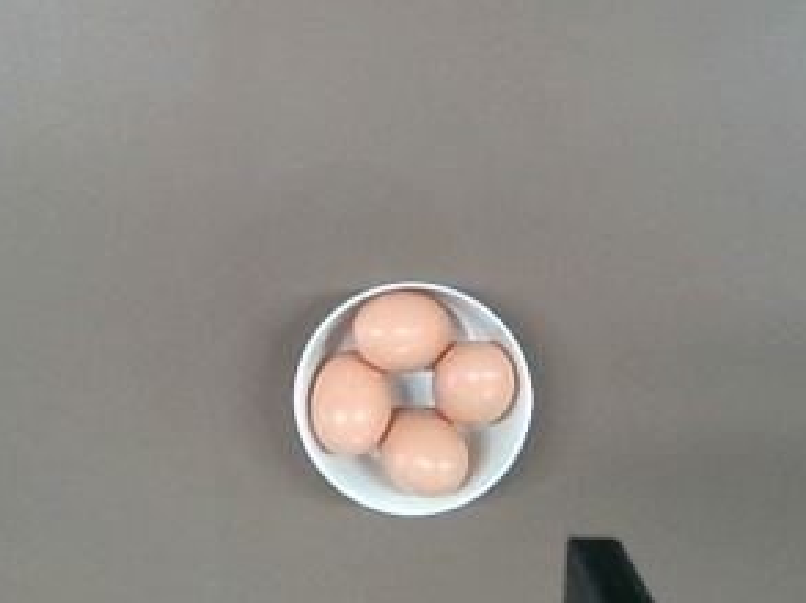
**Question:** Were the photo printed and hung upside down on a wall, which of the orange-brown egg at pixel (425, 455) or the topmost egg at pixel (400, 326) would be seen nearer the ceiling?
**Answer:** the orange-brown egg

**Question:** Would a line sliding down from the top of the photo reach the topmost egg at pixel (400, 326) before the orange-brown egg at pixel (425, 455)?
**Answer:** yes

